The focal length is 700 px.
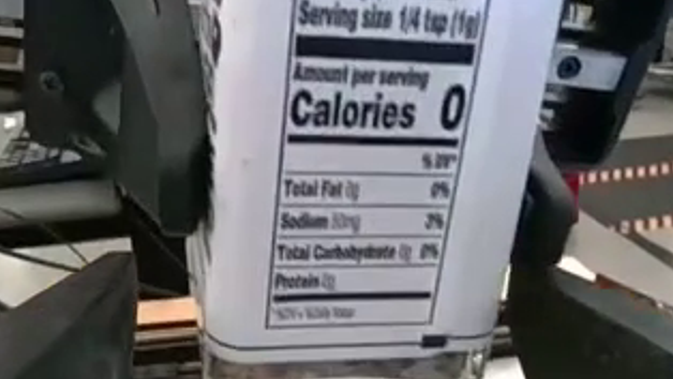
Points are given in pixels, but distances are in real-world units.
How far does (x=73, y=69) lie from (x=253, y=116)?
78 millimetres

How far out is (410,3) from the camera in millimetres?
84

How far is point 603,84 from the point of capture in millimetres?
185

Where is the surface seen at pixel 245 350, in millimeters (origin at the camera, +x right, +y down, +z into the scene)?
(-13, 22, 95)

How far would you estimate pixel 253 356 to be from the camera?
96 mm

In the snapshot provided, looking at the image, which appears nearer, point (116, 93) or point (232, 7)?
point (232, 7)

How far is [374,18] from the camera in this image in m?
0.08

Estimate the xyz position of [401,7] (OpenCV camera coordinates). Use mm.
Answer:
(8, -22, 84)

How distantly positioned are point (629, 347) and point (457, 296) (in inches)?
0.87

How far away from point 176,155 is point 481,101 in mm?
40

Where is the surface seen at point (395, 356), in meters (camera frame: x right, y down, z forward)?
(0.008, 0.023, 0.100)

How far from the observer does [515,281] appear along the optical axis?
0.11 m

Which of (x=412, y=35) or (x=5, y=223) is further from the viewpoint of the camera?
(x=5, y=223)

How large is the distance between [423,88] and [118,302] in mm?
52

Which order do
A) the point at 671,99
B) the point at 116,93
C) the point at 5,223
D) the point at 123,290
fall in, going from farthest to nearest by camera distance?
the point at 671,99 > the point at 5,223 > the point at 116,93 > the point at 123,290

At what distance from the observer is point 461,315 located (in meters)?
0.10

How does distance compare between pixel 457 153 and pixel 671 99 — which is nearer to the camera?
pixel 457 153

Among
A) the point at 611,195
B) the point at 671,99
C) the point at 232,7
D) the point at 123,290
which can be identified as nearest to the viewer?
the point at 232,7

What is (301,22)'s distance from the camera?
82 mm

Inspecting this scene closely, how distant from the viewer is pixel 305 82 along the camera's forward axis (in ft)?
0.28

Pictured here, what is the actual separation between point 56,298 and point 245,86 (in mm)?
36

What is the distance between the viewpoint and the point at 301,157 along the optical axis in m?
0.09
